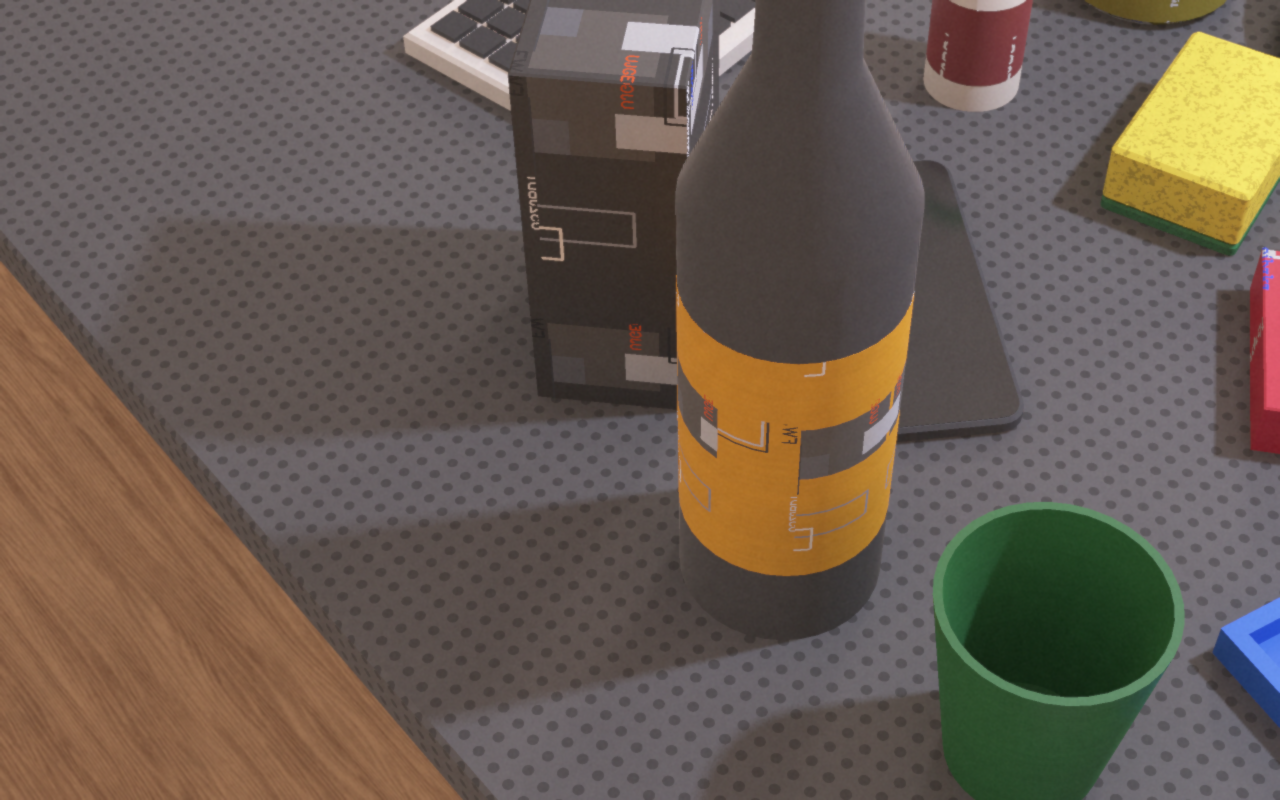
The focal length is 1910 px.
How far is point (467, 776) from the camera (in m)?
0.666
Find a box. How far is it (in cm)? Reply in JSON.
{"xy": [608, 185], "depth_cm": 68.4}
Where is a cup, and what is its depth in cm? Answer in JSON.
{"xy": [1047, 636], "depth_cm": 66.0}
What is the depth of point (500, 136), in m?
0.885
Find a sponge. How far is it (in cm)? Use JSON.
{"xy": [1202, 146], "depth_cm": 81.7}
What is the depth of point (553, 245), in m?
0.711
